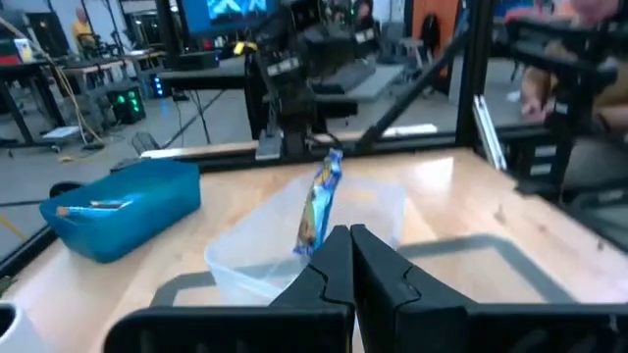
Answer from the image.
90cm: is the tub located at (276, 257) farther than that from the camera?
nope
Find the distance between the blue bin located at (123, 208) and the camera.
around 40.5cm
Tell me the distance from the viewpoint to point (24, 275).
around 40.3cm
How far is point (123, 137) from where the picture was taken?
around 371.3cm
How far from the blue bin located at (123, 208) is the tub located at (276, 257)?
around 20.7cm
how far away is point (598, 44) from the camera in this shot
around 64.4cm
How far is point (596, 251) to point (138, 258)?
around 56.1cm
